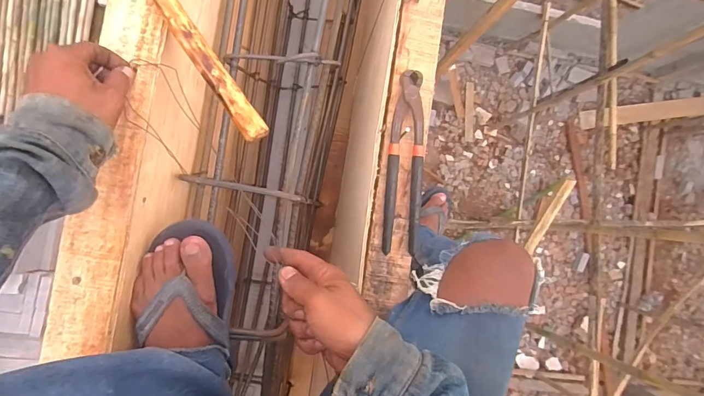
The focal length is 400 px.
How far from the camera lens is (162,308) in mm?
408

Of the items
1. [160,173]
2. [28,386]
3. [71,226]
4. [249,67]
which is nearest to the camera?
[28,386]

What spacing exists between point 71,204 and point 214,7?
32.7 centimetres

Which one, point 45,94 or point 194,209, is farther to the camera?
point 194,209

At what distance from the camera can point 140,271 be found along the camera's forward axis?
42.8 cm

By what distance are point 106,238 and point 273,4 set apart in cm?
59.0

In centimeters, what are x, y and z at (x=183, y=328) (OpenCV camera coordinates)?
(-17.3, 13.4, 40.9)

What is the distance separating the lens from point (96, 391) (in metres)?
0.247

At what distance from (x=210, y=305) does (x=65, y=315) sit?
0.447 feet

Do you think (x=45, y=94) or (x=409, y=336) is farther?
(x=409, y=336)

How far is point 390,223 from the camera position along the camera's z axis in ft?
1.542

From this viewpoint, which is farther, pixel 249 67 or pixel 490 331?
pixel 249 67

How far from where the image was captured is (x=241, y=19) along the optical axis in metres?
0.544

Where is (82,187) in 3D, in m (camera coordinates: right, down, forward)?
(-0.222, -0.008, 0.327)

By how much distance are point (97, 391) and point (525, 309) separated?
389 mm

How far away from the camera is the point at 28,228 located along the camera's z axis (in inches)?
11.67

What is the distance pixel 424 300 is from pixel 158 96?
0.362 m

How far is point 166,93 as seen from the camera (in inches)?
17.06

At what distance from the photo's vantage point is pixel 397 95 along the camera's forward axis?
48.3 centimetres

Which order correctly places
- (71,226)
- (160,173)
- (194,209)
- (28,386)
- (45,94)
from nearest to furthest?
(28,386) < (45,94) < (71,226) < (160,173) < (194,209)

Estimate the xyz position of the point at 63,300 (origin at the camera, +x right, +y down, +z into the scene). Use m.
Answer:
(-0.285, 0.101, 0.393)

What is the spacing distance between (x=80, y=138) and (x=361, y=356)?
293mm

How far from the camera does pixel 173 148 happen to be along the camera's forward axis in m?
0.477
